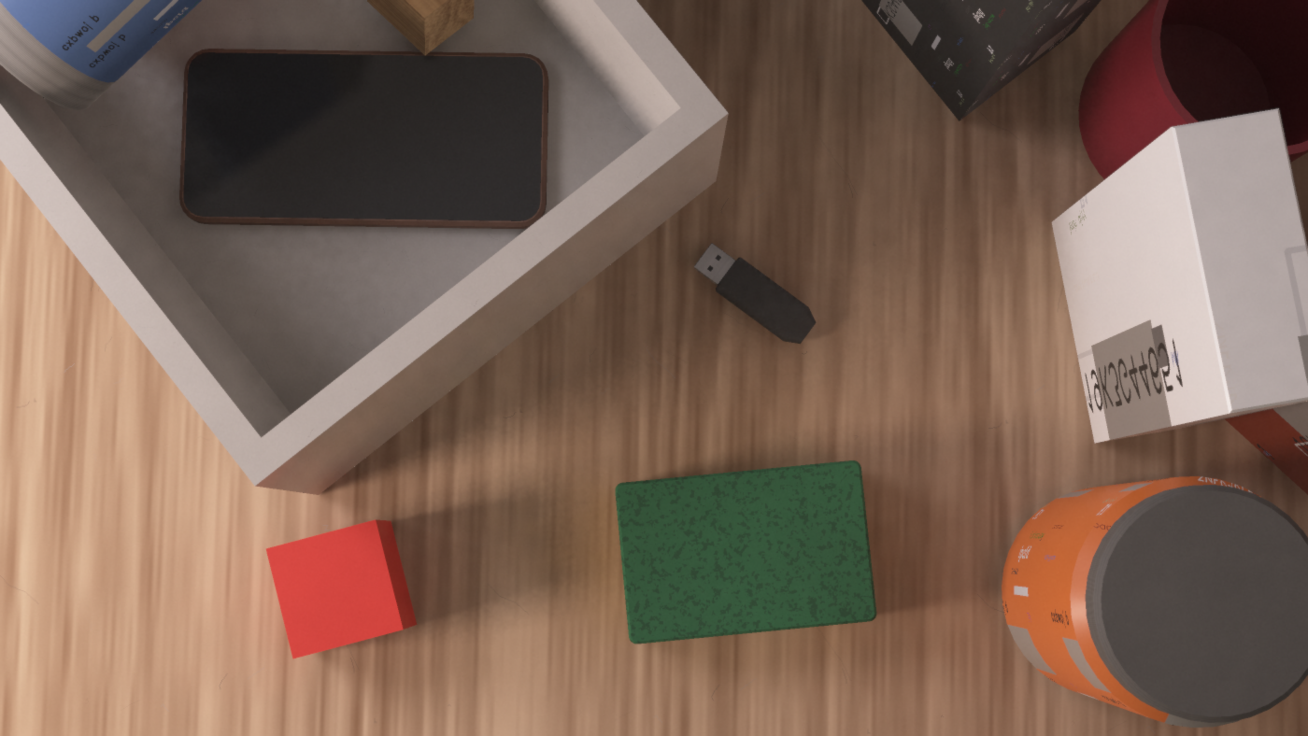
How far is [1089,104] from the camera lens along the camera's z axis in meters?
0.738

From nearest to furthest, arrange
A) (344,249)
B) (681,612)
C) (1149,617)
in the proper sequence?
(1149,617) < (681,612) < (344,249)

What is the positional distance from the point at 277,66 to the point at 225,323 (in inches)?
4.07

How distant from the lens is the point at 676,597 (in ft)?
2.309

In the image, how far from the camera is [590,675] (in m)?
0.736

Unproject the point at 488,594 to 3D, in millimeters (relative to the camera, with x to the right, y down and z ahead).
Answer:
(-65, 88, 739)

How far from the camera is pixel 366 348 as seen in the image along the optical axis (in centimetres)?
74.5

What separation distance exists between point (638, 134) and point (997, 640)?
0.244m

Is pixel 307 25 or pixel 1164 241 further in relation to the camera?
pixel 307 25

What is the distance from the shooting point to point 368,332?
0.746 metres

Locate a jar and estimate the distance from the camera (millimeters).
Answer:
(1163, 599), 594 millimeters

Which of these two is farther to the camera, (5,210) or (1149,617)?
(5,210)

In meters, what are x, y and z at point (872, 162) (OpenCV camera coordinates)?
(0.087, -0.082, 0.755)

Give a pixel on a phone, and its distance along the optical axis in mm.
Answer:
(364, 138), 744 mm

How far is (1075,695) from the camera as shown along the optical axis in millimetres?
736

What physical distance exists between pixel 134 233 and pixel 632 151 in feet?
0.659

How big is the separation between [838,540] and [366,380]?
0.192m

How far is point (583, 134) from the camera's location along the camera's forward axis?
753 millimetres

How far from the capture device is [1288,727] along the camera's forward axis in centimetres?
73.5
